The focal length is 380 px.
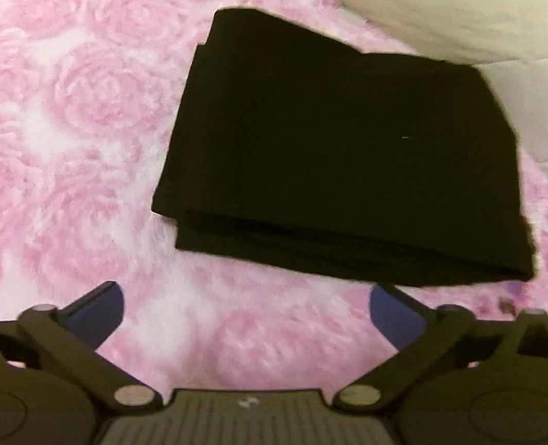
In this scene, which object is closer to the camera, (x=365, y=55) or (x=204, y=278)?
(x=204, y=278)

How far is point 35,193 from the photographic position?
266 millimetres

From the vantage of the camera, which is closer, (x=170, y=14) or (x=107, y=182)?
(x=107, y=182)

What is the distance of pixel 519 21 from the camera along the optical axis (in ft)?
1.186

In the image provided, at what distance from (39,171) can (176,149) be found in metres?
0.124

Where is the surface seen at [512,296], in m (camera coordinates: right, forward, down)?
(0.237, 0.323, 0.077)

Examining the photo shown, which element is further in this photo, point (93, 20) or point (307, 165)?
point (93, 20)

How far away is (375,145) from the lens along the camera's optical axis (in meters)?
0.303

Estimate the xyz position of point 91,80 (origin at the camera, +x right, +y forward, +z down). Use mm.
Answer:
(-176, 324, -136)

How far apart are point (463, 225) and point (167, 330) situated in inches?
9.66

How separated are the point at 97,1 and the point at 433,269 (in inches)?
18.35

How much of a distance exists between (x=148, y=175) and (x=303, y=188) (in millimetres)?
128

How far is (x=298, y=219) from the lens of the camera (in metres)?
0.253

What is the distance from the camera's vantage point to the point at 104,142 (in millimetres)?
301

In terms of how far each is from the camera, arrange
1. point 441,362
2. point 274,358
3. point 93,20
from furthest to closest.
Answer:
point 93,20
point 274,358
point 441,362

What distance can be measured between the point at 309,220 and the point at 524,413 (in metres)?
0.208

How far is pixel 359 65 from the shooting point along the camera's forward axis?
0.349 m

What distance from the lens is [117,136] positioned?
30.7 cm

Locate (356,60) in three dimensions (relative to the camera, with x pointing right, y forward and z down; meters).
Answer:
(0.085, 0.353, -0.160)

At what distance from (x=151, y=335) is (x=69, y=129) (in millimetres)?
193

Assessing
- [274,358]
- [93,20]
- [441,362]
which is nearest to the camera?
[441,362]

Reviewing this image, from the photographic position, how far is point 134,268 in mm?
264

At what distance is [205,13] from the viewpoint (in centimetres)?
40.2
